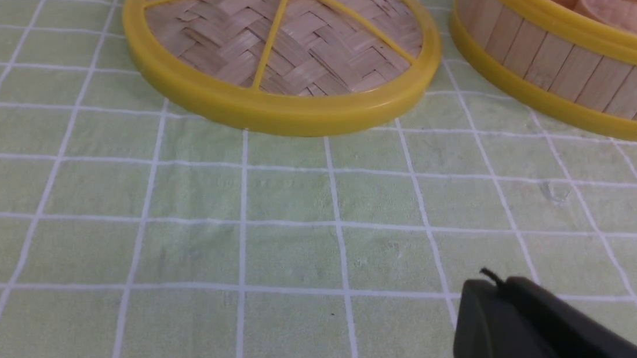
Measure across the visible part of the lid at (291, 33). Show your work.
Physical size ≈ 18.1 cm
Edge pixels: (152, 33), (421, 33)
Apparent size = 421 - 152 = 269 px
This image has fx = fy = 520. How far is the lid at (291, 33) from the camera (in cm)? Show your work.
Distance = focal length · physical size / apparent size = 520 · 18.1 / 269 = 35.0 cm
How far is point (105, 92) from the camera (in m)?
0.307
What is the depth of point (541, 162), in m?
0.317
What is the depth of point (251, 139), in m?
0.297
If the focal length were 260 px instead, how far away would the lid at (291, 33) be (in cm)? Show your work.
Distance = focal length · physical size / apparent size = 260 · 18.1 / 269 = 17.5 cm
